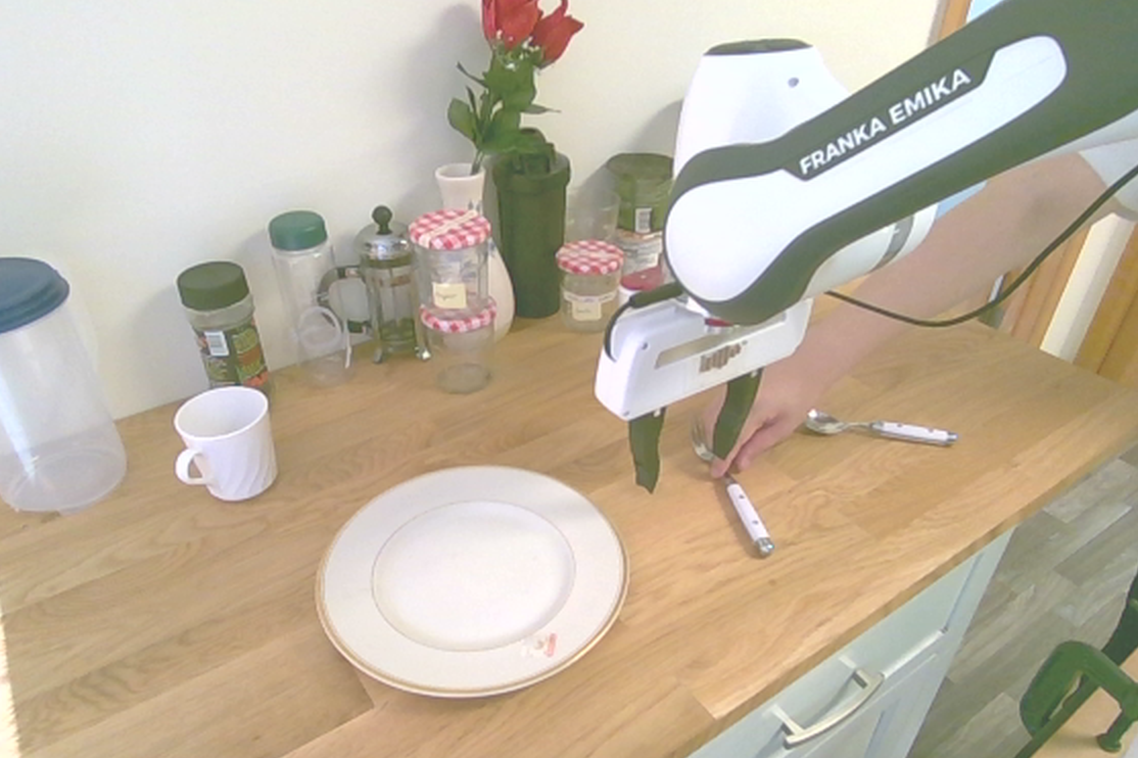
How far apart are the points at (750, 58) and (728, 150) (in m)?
0.10
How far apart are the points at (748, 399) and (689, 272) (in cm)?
26.7
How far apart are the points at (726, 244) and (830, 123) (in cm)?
7.6
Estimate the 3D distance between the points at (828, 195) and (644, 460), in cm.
32.0
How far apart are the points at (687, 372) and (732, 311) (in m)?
0.17
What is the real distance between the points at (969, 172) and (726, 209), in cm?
11.5
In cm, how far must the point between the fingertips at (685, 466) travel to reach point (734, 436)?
5.1
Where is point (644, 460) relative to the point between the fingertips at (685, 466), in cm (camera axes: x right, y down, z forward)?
-4.2, -0.7, -4.2
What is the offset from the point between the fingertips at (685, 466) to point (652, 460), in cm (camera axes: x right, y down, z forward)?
-3.7, -0.7, -5.1
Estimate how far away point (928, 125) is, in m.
0.34
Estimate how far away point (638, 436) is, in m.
0.66
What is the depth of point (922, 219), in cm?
47.1
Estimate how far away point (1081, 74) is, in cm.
30.3
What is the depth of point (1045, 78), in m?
0.31
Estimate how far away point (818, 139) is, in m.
0.38
